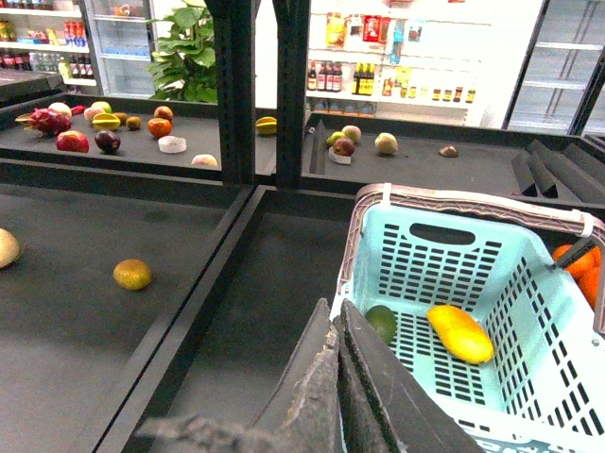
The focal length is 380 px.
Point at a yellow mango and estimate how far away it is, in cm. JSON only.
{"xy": [463, 337], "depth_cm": 58.8}
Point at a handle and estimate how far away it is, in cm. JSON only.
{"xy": [580, 224], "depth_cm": 40.6}
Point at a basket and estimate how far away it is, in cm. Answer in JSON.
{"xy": [412, 259], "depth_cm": 66.3}
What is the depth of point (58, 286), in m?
0.732
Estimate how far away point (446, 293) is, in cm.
67.5
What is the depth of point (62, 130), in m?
1.509
